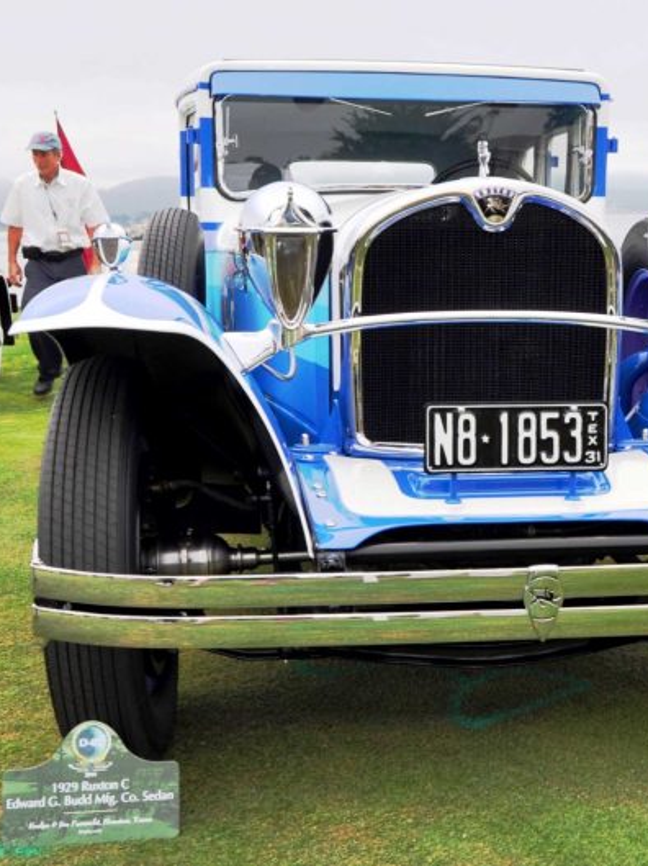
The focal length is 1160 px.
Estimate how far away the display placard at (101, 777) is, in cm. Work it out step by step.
Endpoints: (0, 785), (179, 784)
Real size: about 36.0 cm
Size in pixels = sqrt((179 - 0)^2 + (785 - 784)^2) = 179 px
Depth = focal length * real size / size in pixels = 1160 * 36.0 / 179 = 233.3 cm
